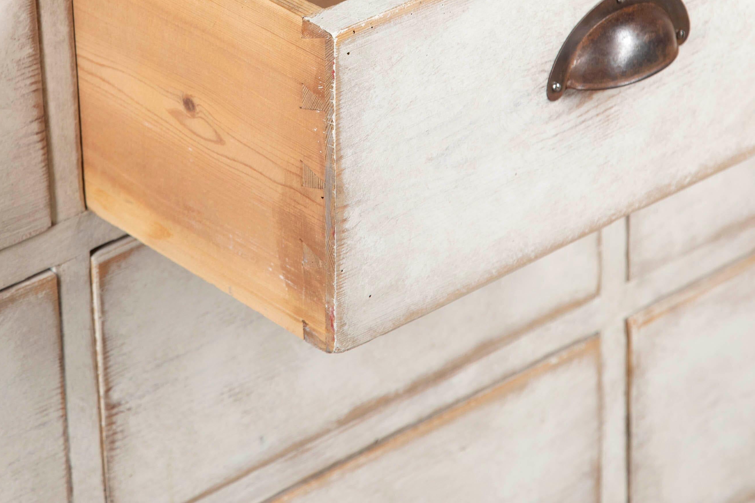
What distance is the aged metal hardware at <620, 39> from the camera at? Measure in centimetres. About 111.0 cm.
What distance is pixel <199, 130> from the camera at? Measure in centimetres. About 110.9 cm.
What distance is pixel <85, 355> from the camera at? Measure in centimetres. About 128.3 cm.
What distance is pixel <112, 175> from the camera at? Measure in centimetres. About 119.9 cm.
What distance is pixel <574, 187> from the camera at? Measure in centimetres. About 115.1 cm.
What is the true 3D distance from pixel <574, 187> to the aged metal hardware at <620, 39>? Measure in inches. About 3.5 in.
